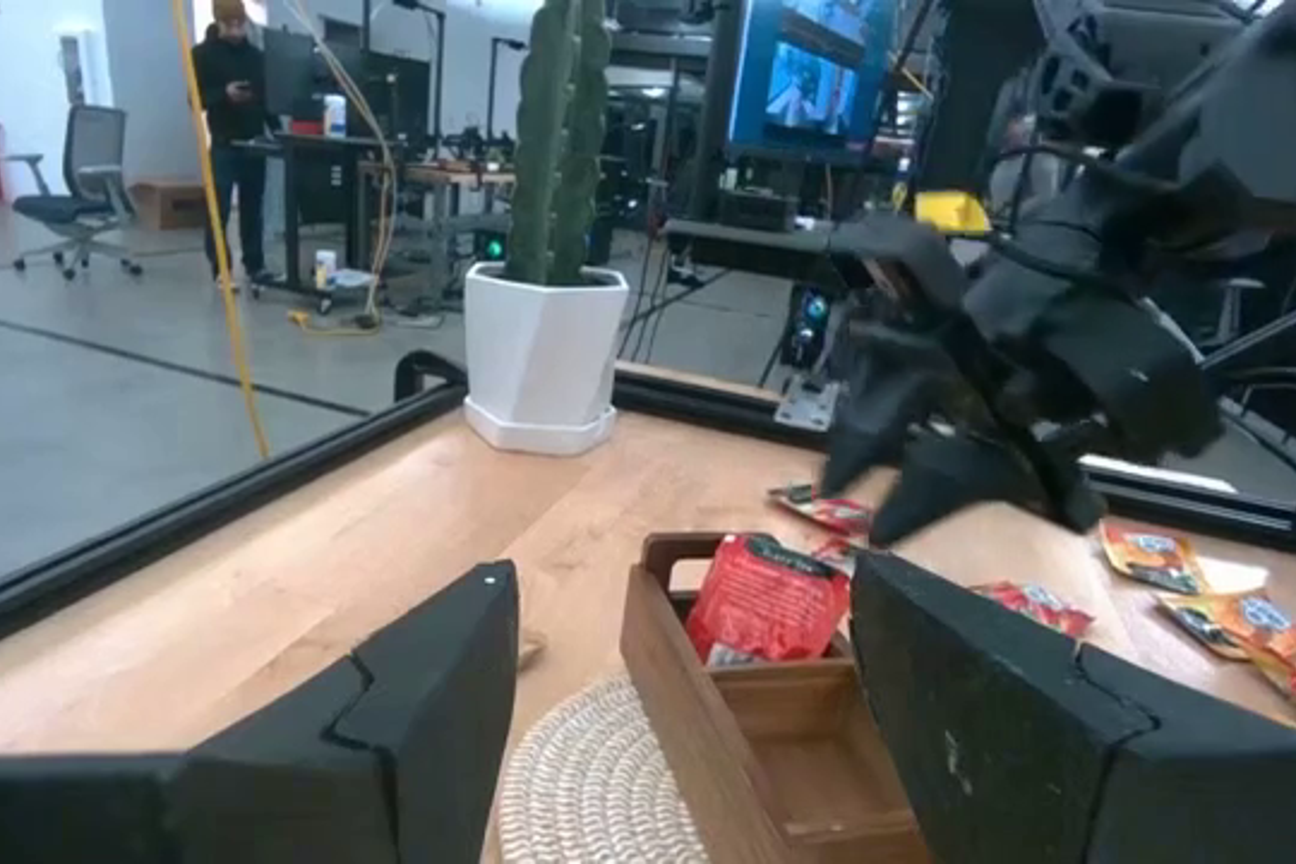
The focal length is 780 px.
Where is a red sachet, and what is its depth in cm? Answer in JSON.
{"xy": [769, 603], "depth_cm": 33.7}
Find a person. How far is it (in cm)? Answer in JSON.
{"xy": [236, 109], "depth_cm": 372.4}
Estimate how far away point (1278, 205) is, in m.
0.26
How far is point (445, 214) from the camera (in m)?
4.52
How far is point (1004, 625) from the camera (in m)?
0.08
